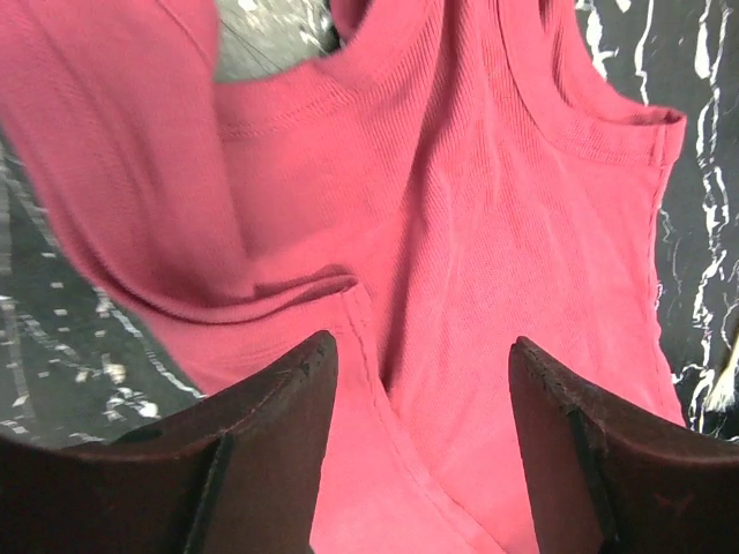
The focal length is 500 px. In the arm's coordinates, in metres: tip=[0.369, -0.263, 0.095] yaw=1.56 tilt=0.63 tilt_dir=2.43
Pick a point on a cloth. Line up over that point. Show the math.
Cloth: at (491, 230)
Where the gripper would land: (344, 256)
Gap right in the image ≈ 0.074 m
Gap up in the image ≈ 0.002 m
Image right, in the arm's axes = (cos(yaw), sin(yaw)) = (cos(1.56), sin(1.56)) = (0.011, 1.000)
Image up, in the arm's axes = (-sin(yaw), cos(yaw)) = (-1.000, 0.011)
Move = gap right × image right + gap up × image up = 0.074 × (0.011, 1.000) + 0.002 × (-1.000, 0.011) = (-0.001, 0.074) m
Goal = tip + move = (0.369, -0.263) + (-0.001, 0.074) = (0.368, -0.189) m
Distance to move = √((-0.001)² + 0.074²) = 0.074 m
Lined up already (within 0.02 m)? 0.074 ≥ 0.02, so no
